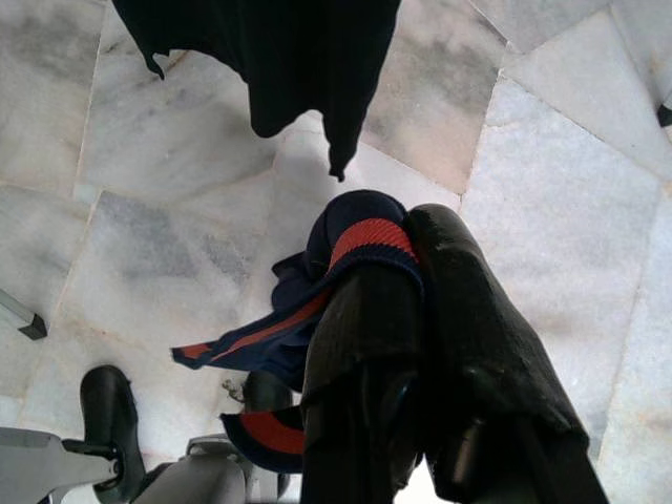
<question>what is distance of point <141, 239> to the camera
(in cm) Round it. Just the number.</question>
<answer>65</answer>
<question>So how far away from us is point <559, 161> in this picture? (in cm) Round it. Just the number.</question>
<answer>71</answer>
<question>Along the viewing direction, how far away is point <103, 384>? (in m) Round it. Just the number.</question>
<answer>0.60</answer>
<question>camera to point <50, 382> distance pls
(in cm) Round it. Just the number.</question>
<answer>62</answer>
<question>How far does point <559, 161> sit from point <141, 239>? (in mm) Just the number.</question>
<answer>690</answer>
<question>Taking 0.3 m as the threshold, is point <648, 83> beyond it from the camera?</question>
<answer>Yes.</answer>
